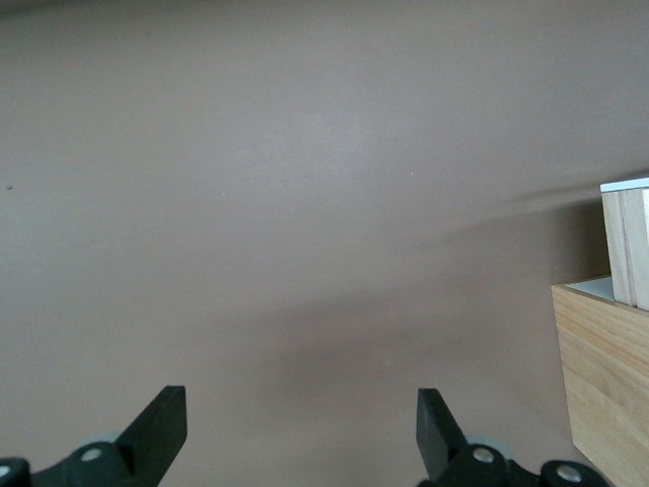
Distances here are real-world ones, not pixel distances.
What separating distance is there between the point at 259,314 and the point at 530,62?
52.9 centimetres

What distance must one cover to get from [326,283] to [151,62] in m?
0.397

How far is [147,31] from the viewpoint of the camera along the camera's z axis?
54.1cm

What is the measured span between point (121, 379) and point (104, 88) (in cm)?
42.5

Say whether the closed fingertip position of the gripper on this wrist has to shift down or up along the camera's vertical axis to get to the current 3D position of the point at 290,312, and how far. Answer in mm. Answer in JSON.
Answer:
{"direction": "down", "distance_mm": 34}

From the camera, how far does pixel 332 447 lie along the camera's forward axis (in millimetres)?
602

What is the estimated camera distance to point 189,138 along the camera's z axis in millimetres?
556

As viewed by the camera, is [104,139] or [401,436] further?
[401,436]

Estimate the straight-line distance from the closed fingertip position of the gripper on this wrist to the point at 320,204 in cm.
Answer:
42.2

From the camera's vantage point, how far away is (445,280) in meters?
0.580

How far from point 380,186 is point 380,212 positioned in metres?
0.038

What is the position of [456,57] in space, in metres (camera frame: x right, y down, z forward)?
(0.181, -0.267, 0.547)

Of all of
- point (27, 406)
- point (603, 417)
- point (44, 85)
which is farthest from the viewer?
point (27, 406)

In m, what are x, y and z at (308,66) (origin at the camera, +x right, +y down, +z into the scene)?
(-0.026, -0.253, 0.547)

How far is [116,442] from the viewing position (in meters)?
0.114

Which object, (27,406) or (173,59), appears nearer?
(173,59)

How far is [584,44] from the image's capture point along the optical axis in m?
0.545

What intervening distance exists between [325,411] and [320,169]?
361mm

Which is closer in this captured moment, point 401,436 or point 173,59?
point 173,59

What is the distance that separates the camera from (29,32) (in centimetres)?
54.0

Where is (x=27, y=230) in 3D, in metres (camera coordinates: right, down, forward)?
(-0.435, -0.025, 0.565)

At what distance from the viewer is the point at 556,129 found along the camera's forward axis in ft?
1.833

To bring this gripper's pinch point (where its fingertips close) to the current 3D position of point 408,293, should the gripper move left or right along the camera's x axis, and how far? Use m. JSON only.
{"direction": "right", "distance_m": 0.129}

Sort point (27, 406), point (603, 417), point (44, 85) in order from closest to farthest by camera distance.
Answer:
point (603, 417)
point (44, 85)
point (27, 406)

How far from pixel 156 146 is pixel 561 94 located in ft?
1.902

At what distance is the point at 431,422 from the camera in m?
0.126

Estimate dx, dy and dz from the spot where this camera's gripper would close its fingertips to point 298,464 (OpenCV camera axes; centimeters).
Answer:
(-3.5, 27.2, 44.0)
